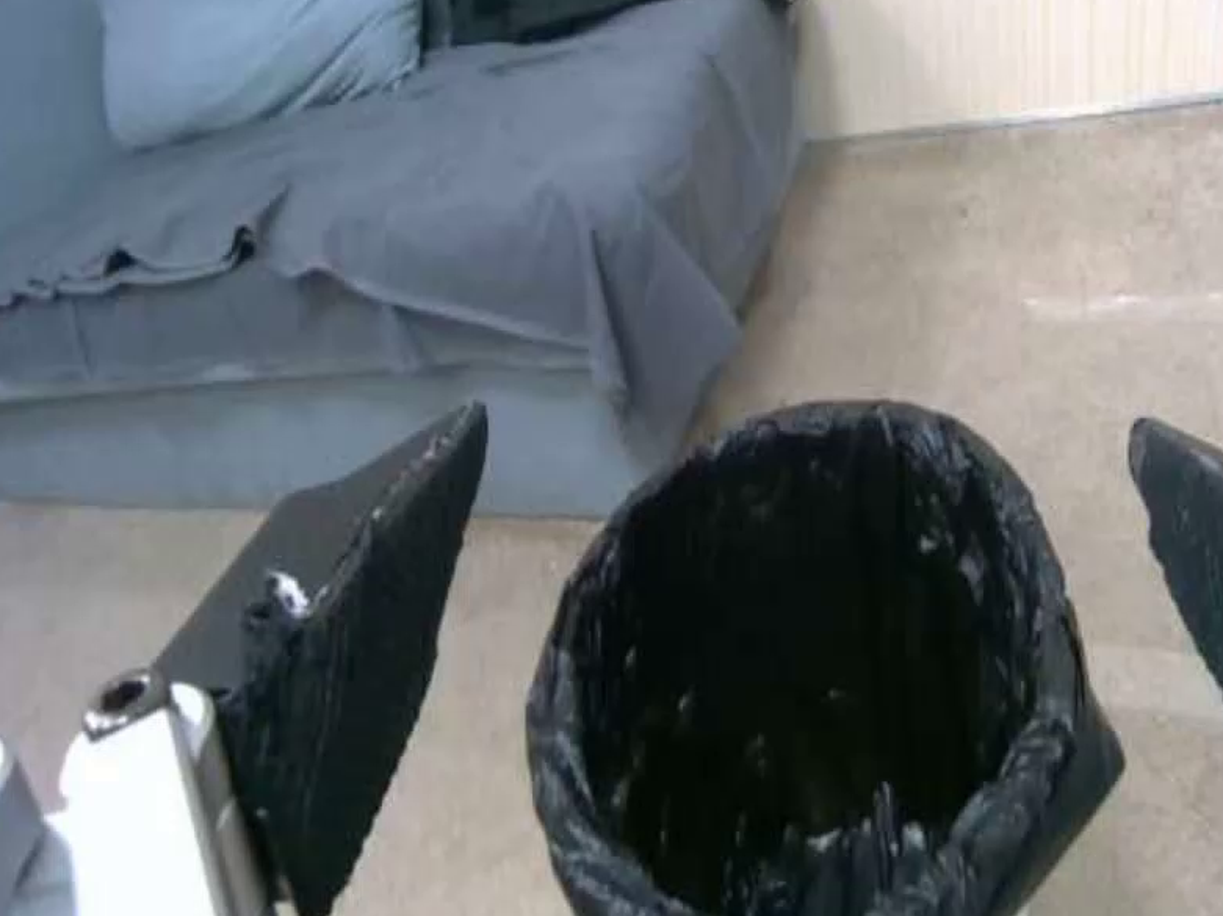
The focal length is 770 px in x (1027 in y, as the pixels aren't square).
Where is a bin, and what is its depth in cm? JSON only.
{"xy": [815, 663], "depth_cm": 52.6}
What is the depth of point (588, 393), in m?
0.77
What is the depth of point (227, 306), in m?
0.84
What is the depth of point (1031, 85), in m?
1.20
